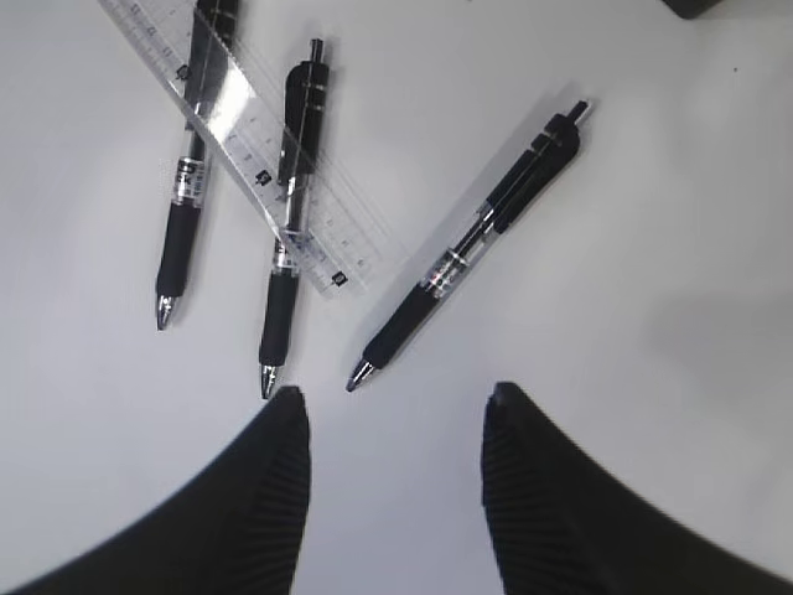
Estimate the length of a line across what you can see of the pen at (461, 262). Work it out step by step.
Real span ≈ 14.5 cm
Endpoints: (364, 382), (590, 105)
Apparent span = √((590 - 364)² + (382 - 105)²) = 357 px
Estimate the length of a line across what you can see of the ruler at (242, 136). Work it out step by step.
Real span ≈ 3.3 cm
Endpoints: (217, 156), (283, 106)
Apparent span = √((283 - 217)² + (156 - 106)²) = 83 px
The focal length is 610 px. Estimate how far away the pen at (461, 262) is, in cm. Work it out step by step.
Distance from the camera = focal length · real span / apparent span = 610 · 14.5 / 357 = 24.8 cm
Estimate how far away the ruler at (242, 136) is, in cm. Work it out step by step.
Distance from the camera = focal length · real span / apparent span = 610 · 3.3 / 83 = 24.3 cm
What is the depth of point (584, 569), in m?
0.064
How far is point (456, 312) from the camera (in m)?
0.252
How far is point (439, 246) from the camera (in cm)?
24.9
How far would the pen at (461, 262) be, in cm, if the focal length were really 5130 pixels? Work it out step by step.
Distance from the camera = focal length · real span / apparent span = 5130 · 14.5 / 357 = 208.4 cm
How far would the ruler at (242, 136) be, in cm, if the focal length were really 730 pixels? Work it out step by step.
Distance from the camera = focal length · real span / apparent span = 730 · 3.3 / 83 = 29.0 cm
